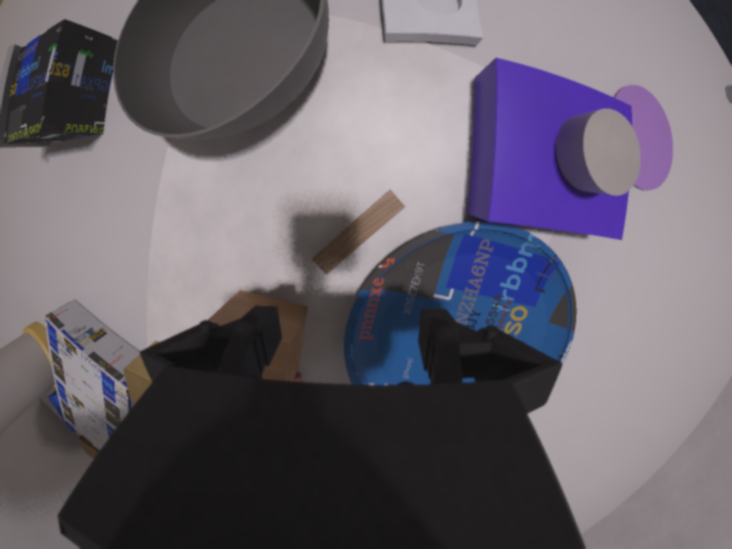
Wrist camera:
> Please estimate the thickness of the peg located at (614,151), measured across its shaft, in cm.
4.4
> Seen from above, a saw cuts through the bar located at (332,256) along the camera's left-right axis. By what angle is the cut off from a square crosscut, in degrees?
44
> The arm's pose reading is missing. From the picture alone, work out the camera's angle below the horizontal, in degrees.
72
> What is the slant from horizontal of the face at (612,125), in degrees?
0
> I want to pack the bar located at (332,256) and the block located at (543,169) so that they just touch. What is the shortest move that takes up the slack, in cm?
3.9
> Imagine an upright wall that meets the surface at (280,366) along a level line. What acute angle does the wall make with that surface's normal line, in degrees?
0
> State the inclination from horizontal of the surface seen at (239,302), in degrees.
90
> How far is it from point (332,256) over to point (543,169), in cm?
12.9
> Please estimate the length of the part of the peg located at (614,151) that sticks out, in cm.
2.4
